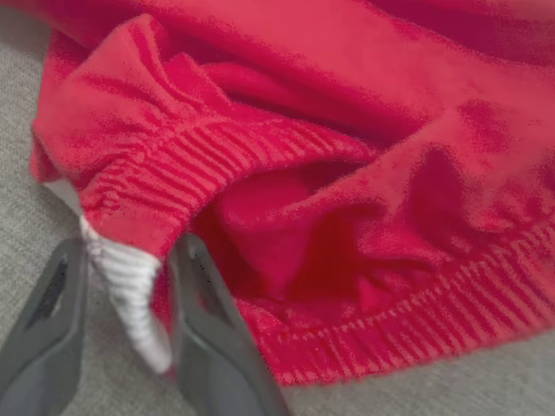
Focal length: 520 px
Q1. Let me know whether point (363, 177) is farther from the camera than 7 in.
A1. Nope

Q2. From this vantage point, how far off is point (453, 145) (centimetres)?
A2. Estimated at 11.5 cm.

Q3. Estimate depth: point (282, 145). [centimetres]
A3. Depth: 10.8 cm.

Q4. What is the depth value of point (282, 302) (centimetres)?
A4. Roughly 11.6 cm.

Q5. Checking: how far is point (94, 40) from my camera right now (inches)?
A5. Depth: 5.1 in.

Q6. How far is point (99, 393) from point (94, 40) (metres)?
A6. Straight line: 0.086 m.

